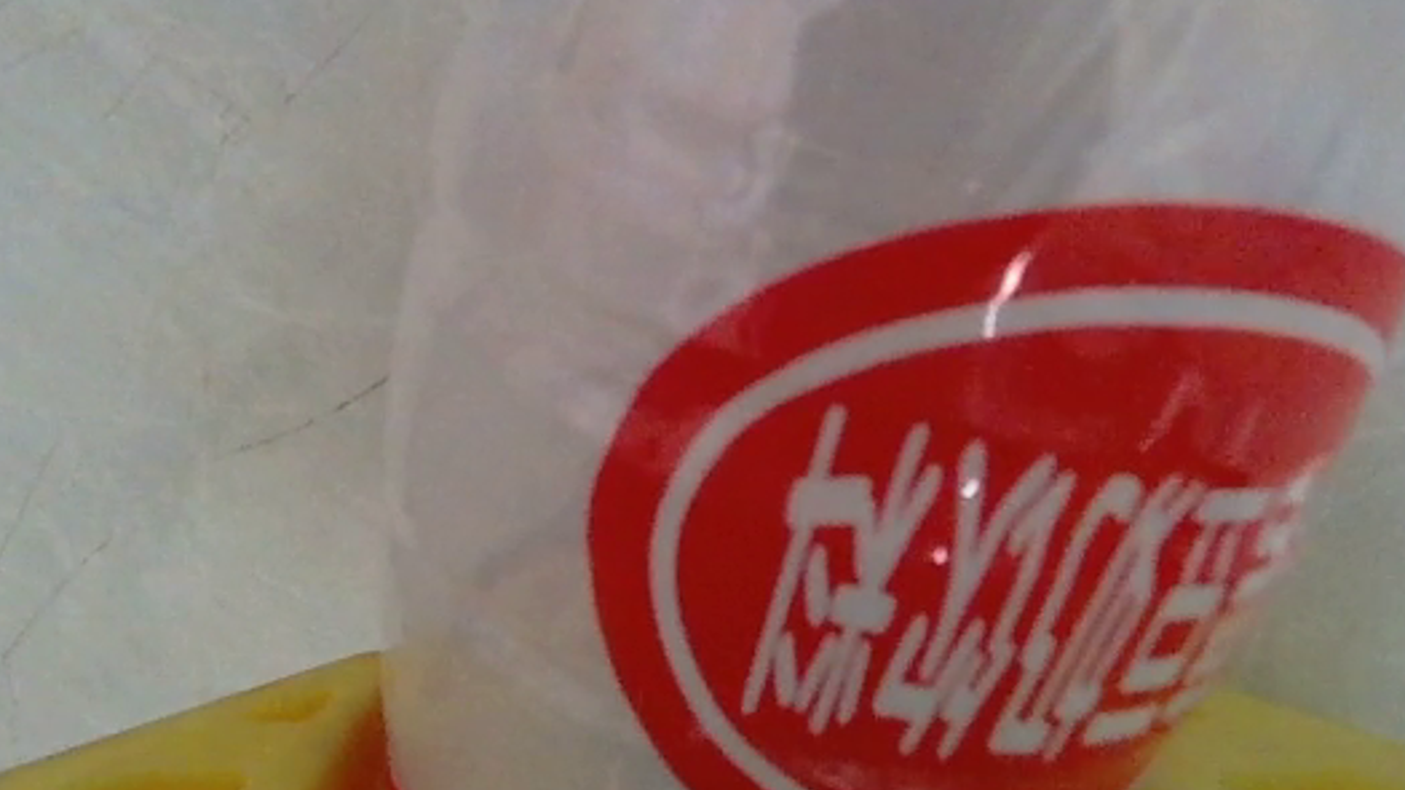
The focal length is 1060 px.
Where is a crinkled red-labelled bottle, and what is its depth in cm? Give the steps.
Pixel: (951, 137)
Edges: (406, 295), (1399, 313)
Size in pixels = sqrt((1399 - 406)**2 + (313 - 295)**2) = 993 px
Actual size ~ 8.7 cm
Depth = focal length * actual size / size in pixels = 1060 * 8.7 / 993 = 9.3 cm
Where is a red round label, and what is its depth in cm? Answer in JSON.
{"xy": [946, 518], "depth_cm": 5.5}
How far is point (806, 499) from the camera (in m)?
0.056
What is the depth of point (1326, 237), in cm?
7.9
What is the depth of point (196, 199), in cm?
11.4
